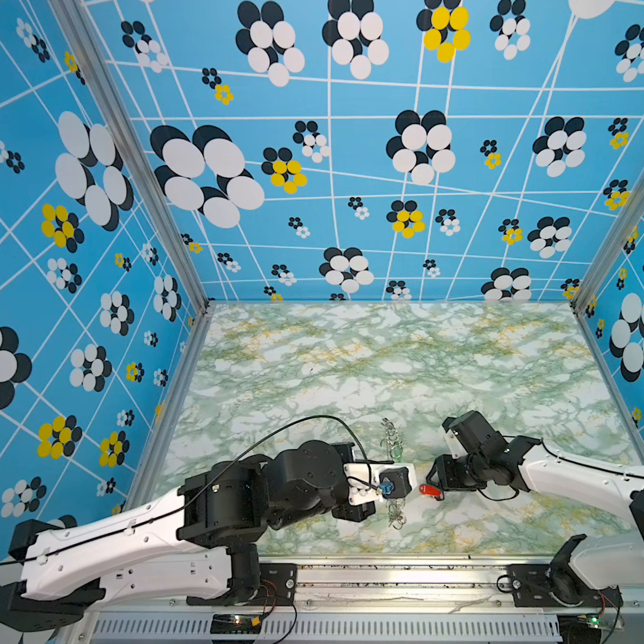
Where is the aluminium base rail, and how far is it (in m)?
(361, 600), 0.737 m
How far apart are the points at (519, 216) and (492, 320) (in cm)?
30.7
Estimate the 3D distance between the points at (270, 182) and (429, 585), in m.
0.957
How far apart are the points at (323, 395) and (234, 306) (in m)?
0.426
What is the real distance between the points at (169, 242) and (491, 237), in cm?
87.4
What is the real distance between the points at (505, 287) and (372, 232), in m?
0.457
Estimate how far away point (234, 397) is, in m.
1.017
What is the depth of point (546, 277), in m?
1.188
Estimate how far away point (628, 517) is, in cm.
48.5
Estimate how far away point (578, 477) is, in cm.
53.3
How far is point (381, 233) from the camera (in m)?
1.080
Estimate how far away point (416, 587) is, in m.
0.762
